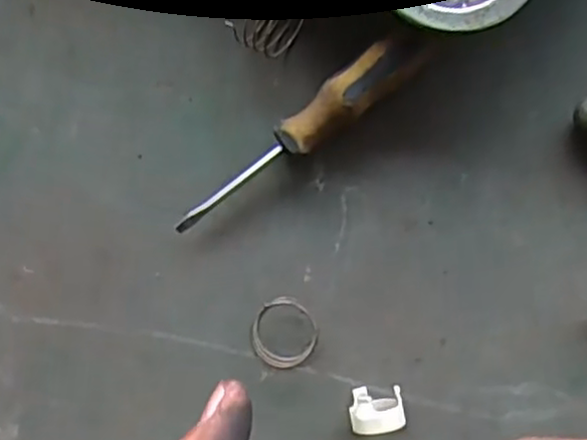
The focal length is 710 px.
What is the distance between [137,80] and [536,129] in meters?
0.216

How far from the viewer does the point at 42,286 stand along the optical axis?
1.303ft

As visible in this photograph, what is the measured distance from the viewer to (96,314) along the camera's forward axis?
395mm

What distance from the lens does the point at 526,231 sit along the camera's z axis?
37.4 cm

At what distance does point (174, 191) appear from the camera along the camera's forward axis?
0.393 metres

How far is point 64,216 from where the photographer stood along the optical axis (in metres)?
0.396

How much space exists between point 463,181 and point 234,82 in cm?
13.5

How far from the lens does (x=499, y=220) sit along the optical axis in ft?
1.233

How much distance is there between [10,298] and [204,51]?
0.176 meters

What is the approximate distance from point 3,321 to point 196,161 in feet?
0.464

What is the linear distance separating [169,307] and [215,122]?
0.346ft

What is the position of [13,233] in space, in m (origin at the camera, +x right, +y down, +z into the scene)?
(-0.158, 0.008, 0.399)

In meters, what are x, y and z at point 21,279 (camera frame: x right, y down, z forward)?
(-0.153, 0.034, 0.398)

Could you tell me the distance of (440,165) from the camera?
0.379 m

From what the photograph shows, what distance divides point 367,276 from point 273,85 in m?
0.115

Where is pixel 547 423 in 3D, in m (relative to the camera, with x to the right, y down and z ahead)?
(0.131, 0.105, 0.371)

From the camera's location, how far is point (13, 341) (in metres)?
0.397

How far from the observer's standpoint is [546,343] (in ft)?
1.220
